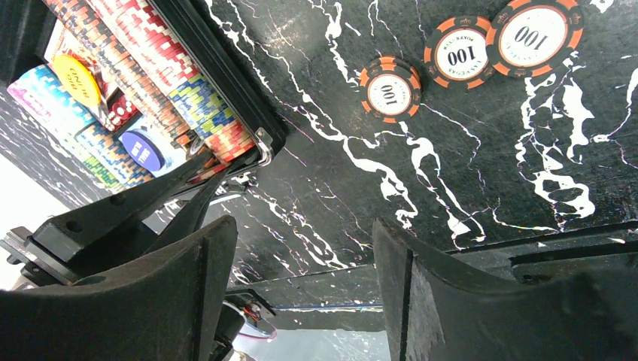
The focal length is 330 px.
Depth estimate for the point at 196,301, please. Answer in inches. Reply in plain English. I'd estimate 4.1 in.
Depth estimate for the point at 267,326, please. Answer in inches. Reply in plain English. I'd estimate 24.5 in.
Depth estimate for the point at 494,255, please. Answer in inches. Reply in plain English. I'd estimate 10.4 in.
Depth estimate for the point at 264,206, please. Answer in inches. Reply in plain English. I'd estimate 14.2 in.
Depth estimate for the point at 113,126, please. Answer in inches. Reply in plain English. I'd estimate 13.3 in.
Depth estimate for the point at 202,98, please. Answer in inches. Reply in plain English. I'd estimate 9.2 in.
